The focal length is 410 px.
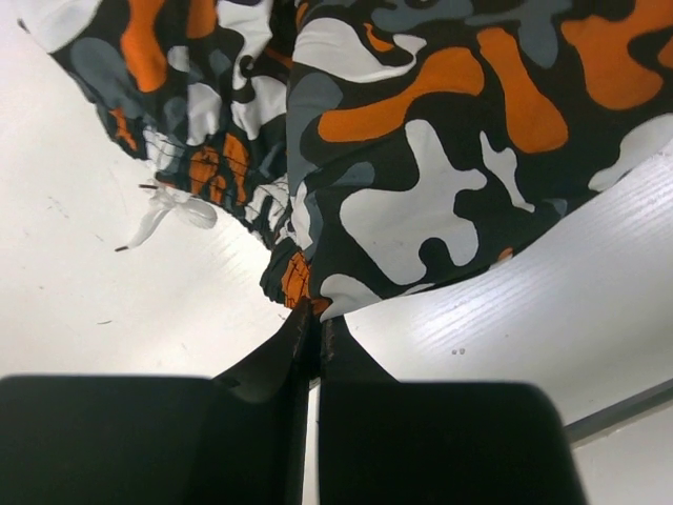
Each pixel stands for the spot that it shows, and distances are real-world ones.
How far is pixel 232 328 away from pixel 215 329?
0.048 ft

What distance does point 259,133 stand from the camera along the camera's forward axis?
259 mm

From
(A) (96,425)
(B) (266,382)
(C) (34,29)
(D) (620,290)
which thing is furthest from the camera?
(D) (620,290)

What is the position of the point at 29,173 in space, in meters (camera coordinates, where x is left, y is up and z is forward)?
(0.225, 0.061, 0.299)

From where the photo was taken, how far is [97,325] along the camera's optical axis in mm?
326

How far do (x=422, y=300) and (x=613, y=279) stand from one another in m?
0.115

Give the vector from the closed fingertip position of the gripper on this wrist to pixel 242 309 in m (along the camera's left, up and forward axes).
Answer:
(0.062, -0.022, 0.148)

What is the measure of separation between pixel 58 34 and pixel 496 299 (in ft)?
0.941

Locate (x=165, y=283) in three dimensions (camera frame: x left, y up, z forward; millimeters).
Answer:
(126, -20, 304)

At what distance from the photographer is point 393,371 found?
290mm

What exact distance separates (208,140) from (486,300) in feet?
0.670

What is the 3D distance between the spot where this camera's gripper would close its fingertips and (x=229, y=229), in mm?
153

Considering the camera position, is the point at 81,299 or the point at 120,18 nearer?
the point at 120,18

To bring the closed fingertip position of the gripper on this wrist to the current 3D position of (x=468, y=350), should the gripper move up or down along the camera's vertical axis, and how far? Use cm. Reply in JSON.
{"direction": "down", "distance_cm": 4.6}

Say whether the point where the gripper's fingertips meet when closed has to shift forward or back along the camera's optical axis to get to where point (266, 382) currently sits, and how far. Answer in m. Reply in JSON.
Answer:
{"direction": "back", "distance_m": 0.076}

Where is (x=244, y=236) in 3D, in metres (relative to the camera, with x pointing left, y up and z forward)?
(0.063, 0.014, 0.282)

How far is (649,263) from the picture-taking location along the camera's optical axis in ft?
0.789

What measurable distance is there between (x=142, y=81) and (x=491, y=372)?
0.923ft

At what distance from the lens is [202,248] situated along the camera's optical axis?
0.952 ft

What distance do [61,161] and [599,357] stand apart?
0.389m

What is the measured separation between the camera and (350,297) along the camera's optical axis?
5.07 inches

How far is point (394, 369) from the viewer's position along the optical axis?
289 mm

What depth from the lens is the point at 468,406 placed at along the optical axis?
0.107 feet

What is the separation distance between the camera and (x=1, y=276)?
33.0 cm

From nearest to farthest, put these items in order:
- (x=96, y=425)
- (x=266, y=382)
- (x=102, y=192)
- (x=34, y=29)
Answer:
(x=96, y=425) → (x=266, y=382) → (x=34, y=29) → (x=102, y=192)

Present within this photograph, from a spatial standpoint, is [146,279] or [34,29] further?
[146,279]
